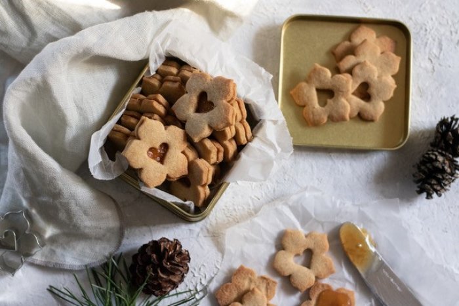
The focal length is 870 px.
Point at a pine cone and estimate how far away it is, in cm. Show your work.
Location: (159, 266)
Endpoints: (135, 285), (183, 249)
Size in the image = sqrt((183 - 135)^2 + (285 - 249)^2) = 60 px
Real size: about 5.4 cm
Distance = focal length * real size / size in the image = 870 * 5.4 / 60 = 78.3 cm
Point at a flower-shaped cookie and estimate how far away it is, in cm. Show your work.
Location: (157, 152)
Endpoints: (143, 116), (168, 177)
Size in the image = sqrt((168 - 143)^2 + (177 - 116)^2) = 66 px
Real size: about 5.7 cm
Distance = focal length * real size / size in the image = 870 * 5.7 / 66 = 75.1 cm
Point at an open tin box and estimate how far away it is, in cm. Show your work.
Location: (164, 203)
Endpoints: (121, 99), (209, 212)
Size in the image = sqrt((209 - 121)^2 + (212 - 99)^2) = 143 px
Real size: about 12.7 cm
Distance = focal length * real size / size in the image = 870 * 12.7 / 143 = 77.3 cm
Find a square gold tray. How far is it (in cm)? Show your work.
Location: (319, 49)
Endpoints: (290, 18), (395, 149)
Size in the image = sqrt((395 - 290)^2 + (149 - 18)^2) = 168 px
Real size: about 16.1 cm
Distance = focal length * real size / size in the image = 870 * 16.1 / 168 = 83.4 cm
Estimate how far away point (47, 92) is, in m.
0.767
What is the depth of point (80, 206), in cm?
79.2
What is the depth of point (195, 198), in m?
0.761
